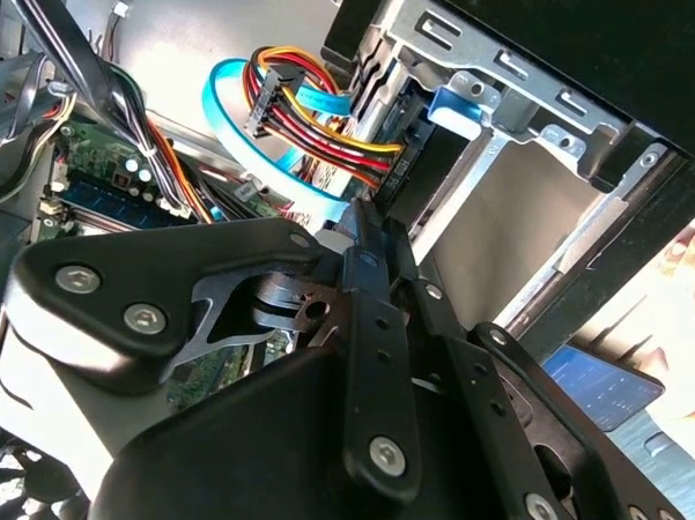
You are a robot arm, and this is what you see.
Is the point at (287, 376) nearer to the point the photo was taken from than the point at (576, 19)?
Answer:
yes
how far away is the point at (520, 338) from the camera in this shot
Answer in millimeters.
Answer:
174 mm
Find the depth of the point at (413, 452). Answer in millimeters.
Answer:
67 mm
Is the point at (9, 446) less than 800 mm from the camera?
Answer:
yes
Which has more distance from the camera: the point at (631, 166) or the point at (169, 358)?
Answer:
the point at (631, 166)
How far is the point at (631, 166) located from the point at (413, 452) (millimeters)?
Answer:
125 mm
